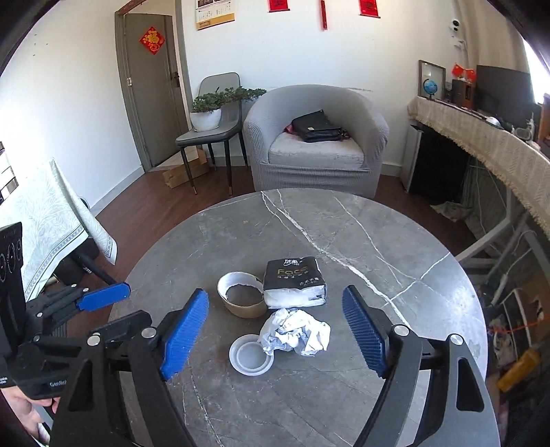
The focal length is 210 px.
depth from camera for point (x=295, y=390)
(A) 239 millimetres (B) 143 millimetres (C) 86 millimetres
Answer:
B
please estimate depth for point (x=373, y=214)
(A) 502 millimetres (B) 198 millimetres (C) 125 millimetres (D) 316 millimetres
Answer:
D
depth from camera for point (x=222, y=248)
(A) 141 millimetres (B) 282 millimetres
Answer:
B
Work out which of point (x=158, y=228) and point (x=125, y=139) is closer to the camera.
(A) point (x=158, y=228) (B) point (x=125, y=139)
Answer:
A
If you stretched a string from point (x=346, y=105) straight to point (x=158, y=228), how long would it be?
(A) 821 millimetres (B) 1390 millimetres (C) 3986 millimetres (D) 2354 millimetres
Answer:
B
